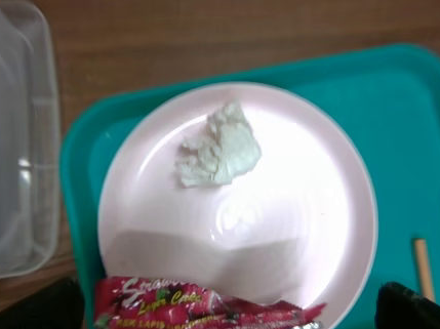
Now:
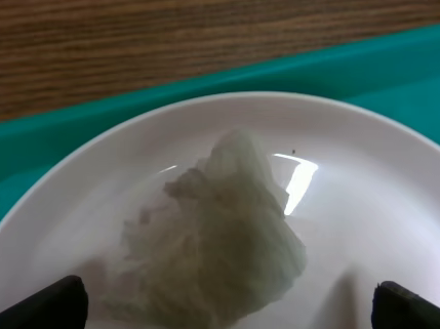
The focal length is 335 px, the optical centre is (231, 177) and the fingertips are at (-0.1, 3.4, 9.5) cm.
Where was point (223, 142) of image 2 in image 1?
[225, 106]
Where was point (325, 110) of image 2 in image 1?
[272, 92]
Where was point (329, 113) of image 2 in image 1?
[274, 93]
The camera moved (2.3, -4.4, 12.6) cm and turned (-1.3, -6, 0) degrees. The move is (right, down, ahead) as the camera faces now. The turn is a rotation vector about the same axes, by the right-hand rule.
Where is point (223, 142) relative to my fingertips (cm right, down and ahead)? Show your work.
Match in image 1: (225, 106)
Lens distortion: small
Corrected for the turn = (225, 106) rotated by (1.3, 6, 0) degrees = (260, 98)
Shift in y = 98 - 142 = -44 px
Pixels from centre = 98 - 177 = -79 px
Depth = (focal length · move down - pixels from centre · move ahead) / shift = (335 · (-4.4) - (-79) · 12.6) / (-44) = (-1474 - (-995.4)) / (-44) = -478.6 / (-44) = 10.9 cm
Right of the camera = (x - centre x) · depth / focal length = (223 - 231) · 10.9 / 335 = -0.3 cm
Down from the camera = (y - centre y) · depth / focal length = (142 - 177) · 10.9 / 335 = -1.1 cm
Offset = (right, down, depth) - fingertips = (-0.3, -1.1, 10.9) - (-0.1, 3.4, 9.5) = (-0.2, -4.5, 1.4) cm
Would closing now pinch that exact spot? no
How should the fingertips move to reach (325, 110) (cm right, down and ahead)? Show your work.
Match in image 1: (272, 92)
Lens distortion: small
Corrected for the turn = (272, 92) rotated by (1.3, 6, 0) degrees = (309, 82)
Shift in y = 82 - 110 = -28 px
Pixels from centre = 82 - 177 = -95 px
Depth = (focal length · move down - pixels from centre · move ahead) / shift = (335 · (-4.4) - (-95) · 12.6) / (-28) = (-1474 - (-1197)) / (-28) = -277 / (-28) = 9.9 cm
Right of the camera = (x - centre x) · depth / focal length = (325 - 231) · 9.9 / 335 = 2.8 cm
Down from the camera = (y - centre y) · depth / focal length = (110 - 177) · 9.9 / 335 = -2.0 cm
Offset = (right, down, depth) - fingertips = (2.8, -2.0, 9.9) - (-0.1, 3.4, 9.5) = (2.9, -5.4, 0.4) cm
Would closing now pinch that exact spot? no
